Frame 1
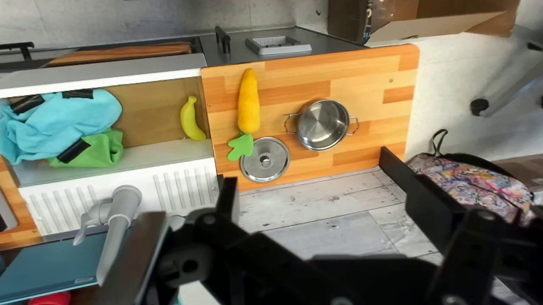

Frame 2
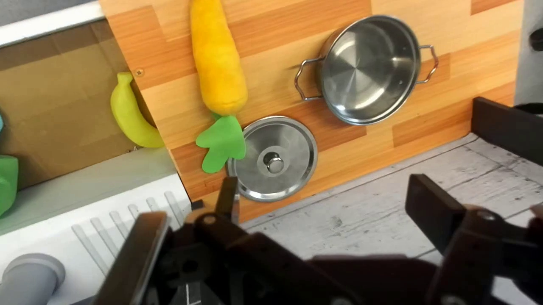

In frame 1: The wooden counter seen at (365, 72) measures nine inches across.
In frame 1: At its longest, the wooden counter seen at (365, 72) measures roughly sixteen inches.
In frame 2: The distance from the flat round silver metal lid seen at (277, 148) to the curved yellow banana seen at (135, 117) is seven inches.
